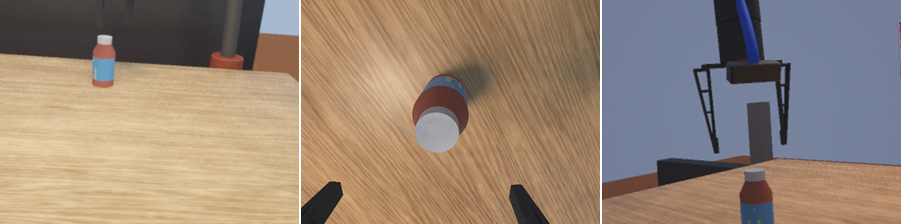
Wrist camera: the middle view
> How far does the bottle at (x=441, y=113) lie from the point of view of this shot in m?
0.127
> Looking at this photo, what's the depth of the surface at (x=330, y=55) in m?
0.219
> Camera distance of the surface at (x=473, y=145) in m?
0.253
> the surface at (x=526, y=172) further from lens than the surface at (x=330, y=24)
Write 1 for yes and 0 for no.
1
